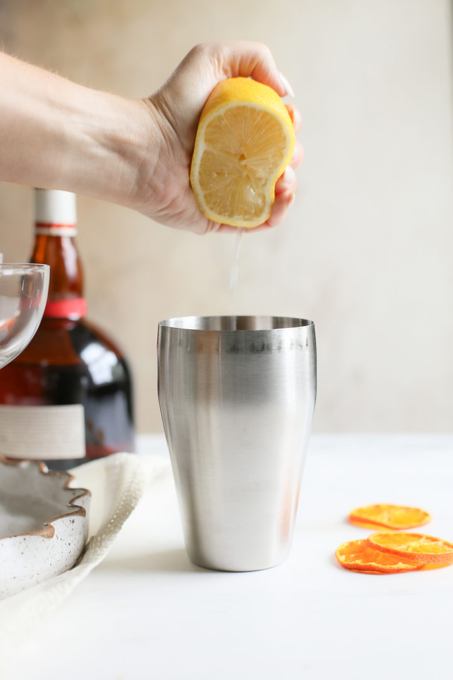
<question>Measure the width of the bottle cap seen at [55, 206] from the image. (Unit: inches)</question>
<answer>around 1.2 inches</answer>
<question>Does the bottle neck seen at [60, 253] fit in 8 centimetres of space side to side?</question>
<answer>yes</answer>
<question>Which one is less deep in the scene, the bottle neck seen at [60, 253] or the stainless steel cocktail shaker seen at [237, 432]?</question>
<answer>the stainless steel cocktail shaker</answer>
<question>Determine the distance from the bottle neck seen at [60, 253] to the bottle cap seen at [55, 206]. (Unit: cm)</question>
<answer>around 3.4 centimetres</answer>
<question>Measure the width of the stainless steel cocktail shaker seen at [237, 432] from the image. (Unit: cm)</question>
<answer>around 7.6 centimetres</answer>
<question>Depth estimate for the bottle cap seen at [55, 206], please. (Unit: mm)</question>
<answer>around 714 millimetres</answer>
